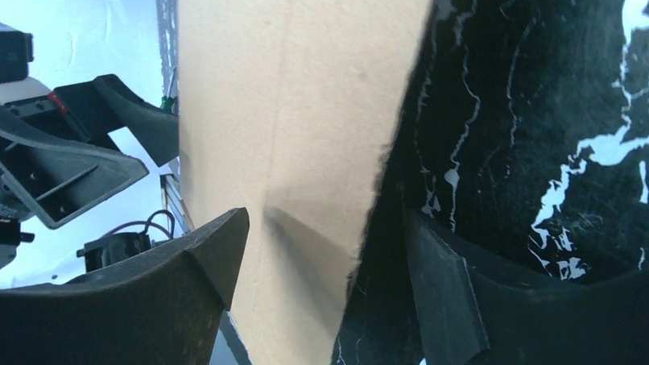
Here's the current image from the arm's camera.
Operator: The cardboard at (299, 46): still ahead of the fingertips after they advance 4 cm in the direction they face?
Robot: nope
